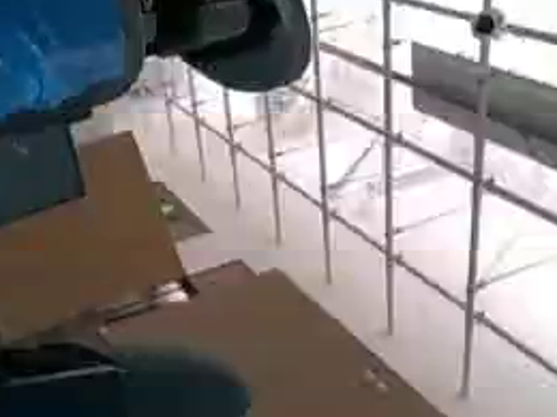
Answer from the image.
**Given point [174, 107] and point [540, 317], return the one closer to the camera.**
point [540, 317]

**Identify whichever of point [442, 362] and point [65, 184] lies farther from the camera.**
point [442, 362]

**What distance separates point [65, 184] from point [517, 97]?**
286 centimetres

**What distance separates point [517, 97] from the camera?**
396 centimetres

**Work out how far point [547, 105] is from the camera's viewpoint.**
383 centimetres

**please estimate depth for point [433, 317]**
424 centimetres

